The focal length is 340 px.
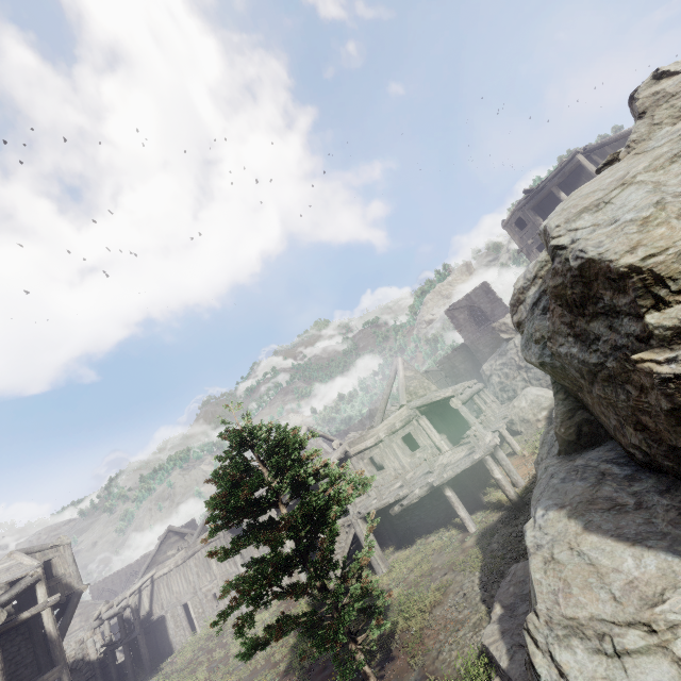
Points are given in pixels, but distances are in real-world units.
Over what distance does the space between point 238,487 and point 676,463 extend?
8587 mm

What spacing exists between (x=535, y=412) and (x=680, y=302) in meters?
21.7

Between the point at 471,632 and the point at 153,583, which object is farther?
the point at 153,583

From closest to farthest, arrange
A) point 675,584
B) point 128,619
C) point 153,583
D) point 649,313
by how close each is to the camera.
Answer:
point 649,313 < point 675,584 < point 153,583 < point 128,619

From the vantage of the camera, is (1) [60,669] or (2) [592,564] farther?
(1) [60,669]

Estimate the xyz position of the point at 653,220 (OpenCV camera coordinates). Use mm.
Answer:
(2820, -1077, 3064)

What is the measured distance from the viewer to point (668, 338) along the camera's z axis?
115 inches

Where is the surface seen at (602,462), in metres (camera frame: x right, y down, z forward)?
(3.87, 1.80, 5.02)

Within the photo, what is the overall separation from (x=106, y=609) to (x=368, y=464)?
2679 centimetres

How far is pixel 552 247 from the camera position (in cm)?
399

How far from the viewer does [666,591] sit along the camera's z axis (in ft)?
11.1

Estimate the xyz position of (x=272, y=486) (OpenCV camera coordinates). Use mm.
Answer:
(-1840, 3985, 9273)

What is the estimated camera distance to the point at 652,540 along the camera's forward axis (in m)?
3.78

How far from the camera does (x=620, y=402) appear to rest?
4.05 meters

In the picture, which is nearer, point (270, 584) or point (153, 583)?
point (270, 584)

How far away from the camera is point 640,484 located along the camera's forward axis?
4.30m

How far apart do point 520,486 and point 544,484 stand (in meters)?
11.2

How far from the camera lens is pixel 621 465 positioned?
4758 mm

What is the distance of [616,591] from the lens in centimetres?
367

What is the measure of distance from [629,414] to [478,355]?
3891 cm

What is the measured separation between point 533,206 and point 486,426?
19.2m

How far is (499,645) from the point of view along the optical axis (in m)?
6.28

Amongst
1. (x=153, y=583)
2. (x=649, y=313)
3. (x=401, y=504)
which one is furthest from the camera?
(x=153, y=583)
